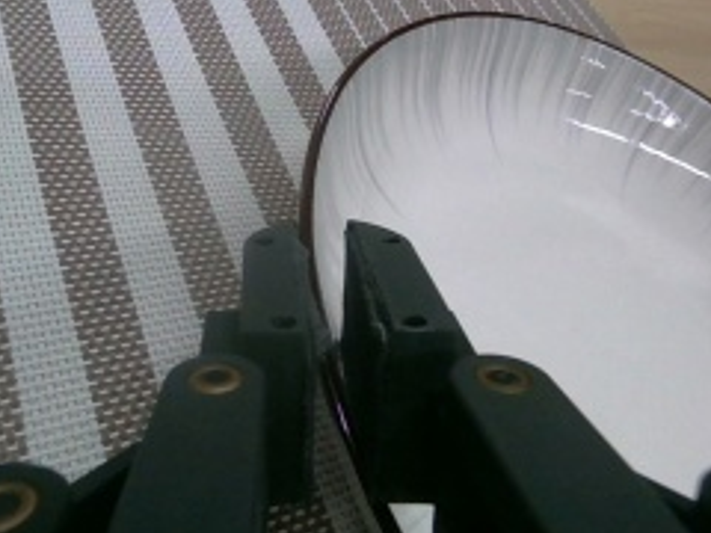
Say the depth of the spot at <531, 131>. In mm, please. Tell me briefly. About 188 mm from the camera.
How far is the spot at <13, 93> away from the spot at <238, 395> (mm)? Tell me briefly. 101 mm or so.
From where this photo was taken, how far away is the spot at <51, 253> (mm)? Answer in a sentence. The depth is 114 mm.
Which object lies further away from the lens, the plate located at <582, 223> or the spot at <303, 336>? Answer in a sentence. The plate located at <582, 223> is the farther one.
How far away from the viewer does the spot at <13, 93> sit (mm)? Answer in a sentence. That's 127 mm.
